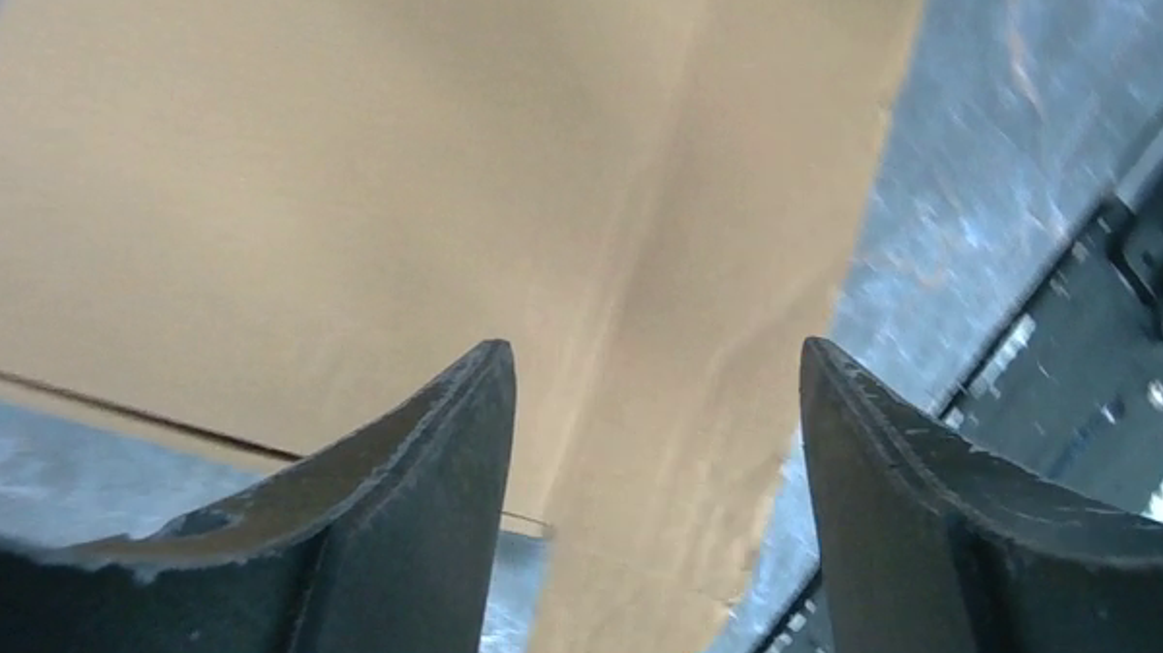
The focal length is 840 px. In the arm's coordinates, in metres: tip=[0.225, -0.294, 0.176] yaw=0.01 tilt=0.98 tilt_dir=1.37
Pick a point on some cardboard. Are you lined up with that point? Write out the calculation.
Cardboard: pixel (431, 74)
Spot straight below the gripper: (555, 335)
Gap right in the image ≈ -0.037 m
Gap up in the image ≈ 0.075 m
Image right, in the arm's axes = (cos(yaw), sin(yaw)) = (cos(0.01), sin(0.01)) = (1.000, 0.010)
Image up, in the arm's axes = (-sin(yaw), cos(yaw)) = (-0.010, 1.000)
Move = gap right × image right + gap up × image up = -0.037 × (1.000, 0.010) + 0.075 × (-0.010, 1.000) = (-0.038, 0.075) m
Goal = tip + move = (0.225, -0.294) + (-0.038, 0.075) = (0.187, -0.219) m
Length of the move = √((-0.038)² + 0.075²) = 0.084 m
Lined up (within 0.02 m)? 0.084 ≥ 0.02, so no
